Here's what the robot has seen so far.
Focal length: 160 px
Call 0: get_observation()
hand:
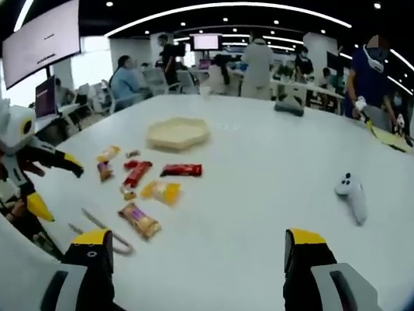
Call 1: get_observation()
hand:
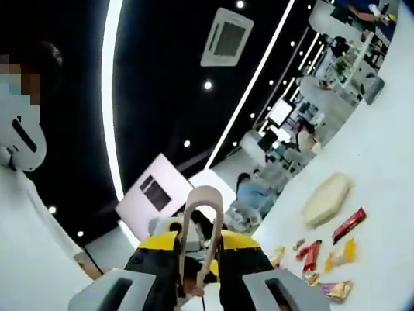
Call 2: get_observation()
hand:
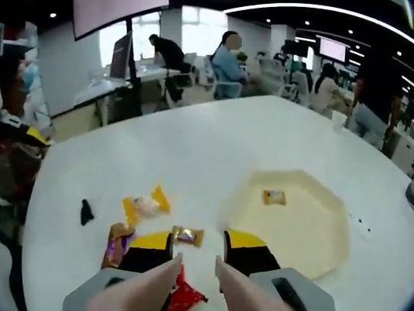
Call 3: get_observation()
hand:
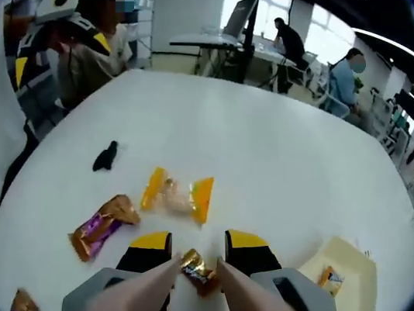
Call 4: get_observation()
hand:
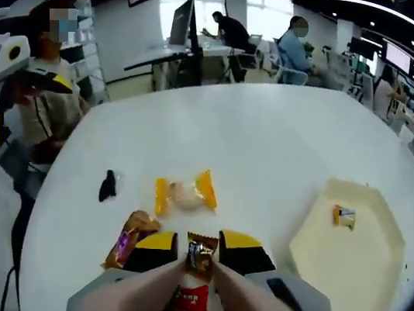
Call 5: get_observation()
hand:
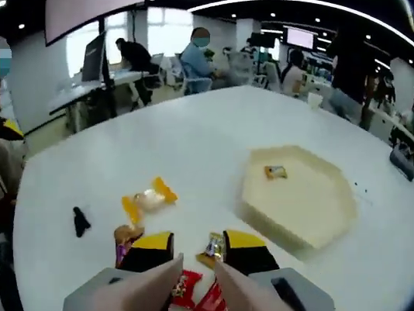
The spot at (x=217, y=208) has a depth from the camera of 22cm.
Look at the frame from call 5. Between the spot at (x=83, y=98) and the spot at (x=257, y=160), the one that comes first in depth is the spot at (x=257, y=160).
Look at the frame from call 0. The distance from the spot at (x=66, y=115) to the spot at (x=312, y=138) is 252cm.
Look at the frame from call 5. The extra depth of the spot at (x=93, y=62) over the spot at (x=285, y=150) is 22cm.
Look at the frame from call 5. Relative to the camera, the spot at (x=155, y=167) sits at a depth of 29cm.
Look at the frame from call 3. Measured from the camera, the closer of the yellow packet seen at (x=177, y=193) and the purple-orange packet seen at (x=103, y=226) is the purple-orange packet.
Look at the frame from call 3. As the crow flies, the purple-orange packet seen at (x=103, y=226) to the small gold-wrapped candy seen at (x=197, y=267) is 9cm.
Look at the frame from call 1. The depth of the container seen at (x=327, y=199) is 41cm.
